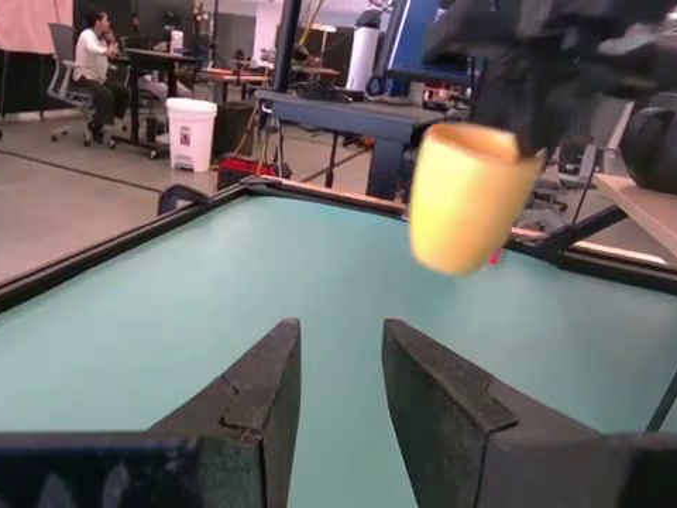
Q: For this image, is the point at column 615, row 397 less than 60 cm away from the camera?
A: yes
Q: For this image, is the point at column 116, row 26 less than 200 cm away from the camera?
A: no
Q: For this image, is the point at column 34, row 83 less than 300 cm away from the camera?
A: no
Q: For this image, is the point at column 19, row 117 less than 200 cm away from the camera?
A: no
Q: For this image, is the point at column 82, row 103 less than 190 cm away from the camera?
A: no
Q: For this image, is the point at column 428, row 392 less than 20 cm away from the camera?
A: yes
